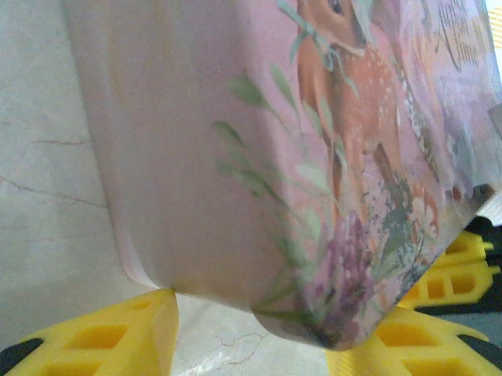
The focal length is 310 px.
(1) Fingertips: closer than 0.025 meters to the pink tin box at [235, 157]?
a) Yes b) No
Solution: b)
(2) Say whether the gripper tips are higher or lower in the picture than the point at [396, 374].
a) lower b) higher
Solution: b)
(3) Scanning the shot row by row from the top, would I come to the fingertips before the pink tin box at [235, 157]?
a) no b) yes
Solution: a)
